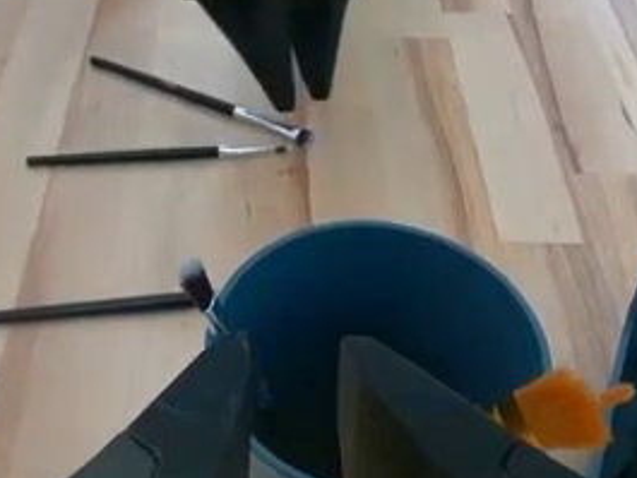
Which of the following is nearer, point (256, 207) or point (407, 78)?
point (256, 207)

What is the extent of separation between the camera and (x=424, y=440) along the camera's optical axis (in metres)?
0.07

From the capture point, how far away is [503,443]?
75mm

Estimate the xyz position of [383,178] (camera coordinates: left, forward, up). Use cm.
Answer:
(-3.3, 42.0, 3.1)

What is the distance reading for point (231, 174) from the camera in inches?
16.38

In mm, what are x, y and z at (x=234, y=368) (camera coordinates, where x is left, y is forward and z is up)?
(10, 90, -15)

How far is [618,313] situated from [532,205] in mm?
73

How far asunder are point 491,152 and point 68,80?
9.86 inches

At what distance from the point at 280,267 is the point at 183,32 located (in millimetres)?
329

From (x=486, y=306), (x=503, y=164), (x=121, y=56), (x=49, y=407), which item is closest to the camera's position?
(x=486, y=306)

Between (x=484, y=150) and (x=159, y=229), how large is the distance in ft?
0.60

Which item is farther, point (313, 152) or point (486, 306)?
point (313, 152)

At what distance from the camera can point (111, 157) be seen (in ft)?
1.36

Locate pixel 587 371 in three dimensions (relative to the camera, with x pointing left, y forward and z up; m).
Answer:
(-0.114, 0.344, -0.057)

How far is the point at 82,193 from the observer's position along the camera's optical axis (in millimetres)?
398

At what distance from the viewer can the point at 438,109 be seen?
18.25 inches

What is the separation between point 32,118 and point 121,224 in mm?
104

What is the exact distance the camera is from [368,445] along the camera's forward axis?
9.1cm

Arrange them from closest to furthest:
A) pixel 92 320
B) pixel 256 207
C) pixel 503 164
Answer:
pixel 92 320, pixel 256 207, pixel 503 164

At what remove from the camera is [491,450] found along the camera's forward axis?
73 mm

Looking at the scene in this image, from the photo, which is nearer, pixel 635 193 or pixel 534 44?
pixel 635 193

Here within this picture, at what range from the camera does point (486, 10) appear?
539 millimetres

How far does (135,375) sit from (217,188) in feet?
0.40
